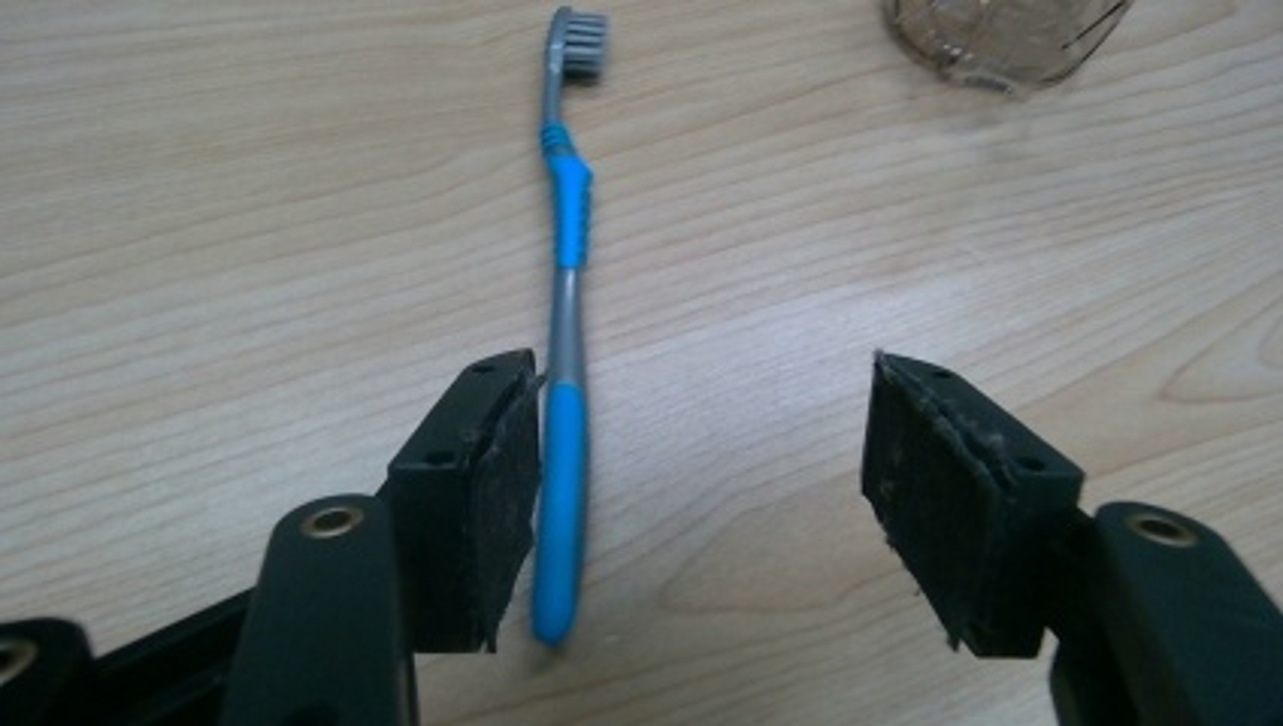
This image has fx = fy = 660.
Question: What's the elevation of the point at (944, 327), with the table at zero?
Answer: ~0.0 cm.

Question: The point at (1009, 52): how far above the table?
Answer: ~2.2 cm.

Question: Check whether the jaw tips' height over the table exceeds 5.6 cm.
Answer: No.

